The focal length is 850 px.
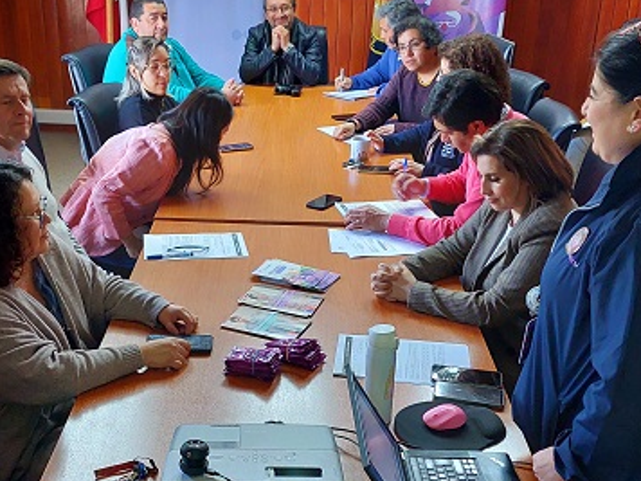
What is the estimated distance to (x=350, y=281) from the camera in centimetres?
246

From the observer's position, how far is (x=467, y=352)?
6.90 feet

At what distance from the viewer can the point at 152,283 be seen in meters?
2.40

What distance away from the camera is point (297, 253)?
2647 millimetres

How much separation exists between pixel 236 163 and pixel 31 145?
89 centimetres

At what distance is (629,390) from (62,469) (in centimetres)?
103

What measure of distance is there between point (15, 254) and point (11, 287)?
0.27 ft

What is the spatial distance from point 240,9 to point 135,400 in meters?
4.69

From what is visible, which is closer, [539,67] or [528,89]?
[528,89]

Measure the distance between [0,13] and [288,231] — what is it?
4.28 metres

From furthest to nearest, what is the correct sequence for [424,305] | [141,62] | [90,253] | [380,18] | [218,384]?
1. [380,18]
2. [141,62]
3. [90,253]
4. [424,305]
5. [218,384]

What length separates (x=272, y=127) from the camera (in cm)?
416

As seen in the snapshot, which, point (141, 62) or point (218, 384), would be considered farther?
point (141, 62)

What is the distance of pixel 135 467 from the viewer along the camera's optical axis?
156 centimetres

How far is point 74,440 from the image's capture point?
1.66 meters

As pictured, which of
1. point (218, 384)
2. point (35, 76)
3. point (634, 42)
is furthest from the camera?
point (35, 76)

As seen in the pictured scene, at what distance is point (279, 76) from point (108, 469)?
12.5 ft

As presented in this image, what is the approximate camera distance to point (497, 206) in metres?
2.30

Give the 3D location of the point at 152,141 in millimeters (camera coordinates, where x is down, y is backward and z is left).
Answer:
(-350, -3007, 600)

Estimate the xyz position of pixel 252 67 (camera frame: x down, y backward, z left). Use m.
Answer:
(-1.01, -5.07, 0.40)

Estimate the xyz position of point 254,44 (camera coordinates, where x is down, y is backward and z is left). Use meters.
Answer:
(-1.16, -5.12, 0.40)

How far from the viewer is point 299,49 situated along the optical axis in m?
5.08

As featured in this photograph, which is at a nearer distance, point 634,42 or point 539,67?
point 634,42
